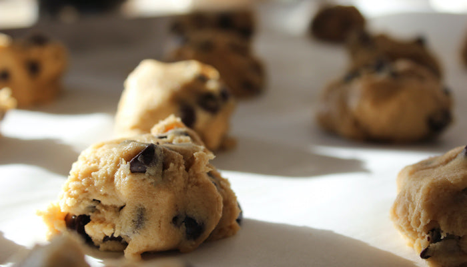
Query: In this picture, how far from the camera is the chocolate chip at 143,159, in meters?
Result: 0.182 m
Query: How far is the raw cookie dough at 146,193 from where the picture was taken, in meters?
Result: 0.184 m
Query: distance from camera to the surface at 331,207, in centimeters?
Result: 22.2 cm
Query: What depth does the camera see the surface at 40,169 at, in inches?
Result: 9.7 in
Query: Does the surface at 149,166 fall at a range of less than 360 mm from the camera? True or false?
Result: True
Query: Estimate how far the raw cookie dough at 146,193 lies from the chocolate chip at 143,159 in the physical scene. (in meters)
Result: 0.008 m
